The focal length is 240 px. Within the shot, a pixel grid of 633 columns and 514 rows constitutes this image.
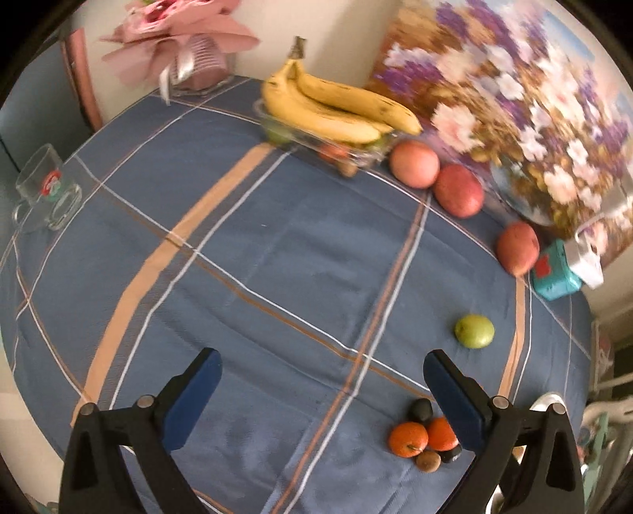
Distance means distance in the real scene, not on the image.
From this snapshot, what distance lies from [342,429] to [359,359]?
6.9 cm

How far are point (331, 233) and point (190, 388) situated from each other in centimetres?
21.6

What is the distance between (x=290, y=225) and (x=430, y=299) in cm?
17.5

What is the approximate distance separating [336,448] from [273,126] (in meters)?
0.365

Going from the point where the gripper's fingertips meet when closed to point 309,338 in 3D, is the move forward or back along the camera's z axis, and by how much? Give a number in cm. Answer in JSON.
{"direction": "forward", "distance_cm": 8.5}

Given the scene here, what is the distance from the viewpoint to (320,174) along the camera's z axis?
29.1cm

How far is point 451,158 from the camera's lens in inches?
12.07

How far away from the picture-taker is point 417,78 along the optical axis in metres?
0.238

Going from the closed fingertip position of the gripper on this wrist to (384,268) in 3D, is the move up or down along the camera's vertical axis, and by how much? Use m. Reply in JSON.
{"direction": "up", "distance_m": 0.045}

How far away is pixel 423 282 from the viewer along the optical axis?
0.848 feet

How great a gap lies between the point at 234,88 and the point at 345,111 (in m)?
0.280

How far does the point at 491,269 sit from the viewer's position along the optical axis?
0.288m

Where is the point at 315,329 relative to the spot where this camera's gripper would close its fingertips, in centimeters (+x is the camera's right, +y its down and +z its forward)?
(-0.4, 1.2, 8.9)

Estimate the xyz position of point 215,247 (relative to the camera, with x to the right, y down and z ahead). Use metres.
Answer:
(-0.106, -0.030, 0.230)

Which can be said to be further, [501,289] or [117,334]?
[501,289]

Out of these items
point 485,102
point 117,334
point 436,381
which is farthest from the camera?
point 485,102

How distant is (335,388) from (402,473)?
0.123 meters

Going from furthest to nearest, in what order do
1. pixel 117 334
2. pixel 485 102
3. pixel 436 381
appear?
pixel 485 102
pixel 117 334
pixel 436 381

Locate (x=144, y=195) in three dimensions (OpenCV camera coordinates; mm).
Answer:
(-223, -105, 238)

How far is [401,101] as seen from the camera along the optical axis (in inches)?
10.87

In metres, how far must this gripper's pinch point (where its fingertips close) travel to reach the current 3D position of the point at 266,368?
0.093

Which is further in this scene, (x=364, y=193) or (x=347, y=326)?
(x=364, y=193)

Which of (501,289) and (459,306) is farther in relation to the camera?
(501,289)

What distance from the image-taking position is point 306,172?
288mm

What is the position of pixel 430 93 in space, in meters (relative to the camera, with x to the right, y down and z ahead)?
(0.157, -0.263, 0.246)

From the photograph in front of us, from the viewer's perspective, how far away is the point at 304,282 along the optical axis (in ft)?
0.767

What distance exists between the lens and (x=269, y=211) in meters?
0.257
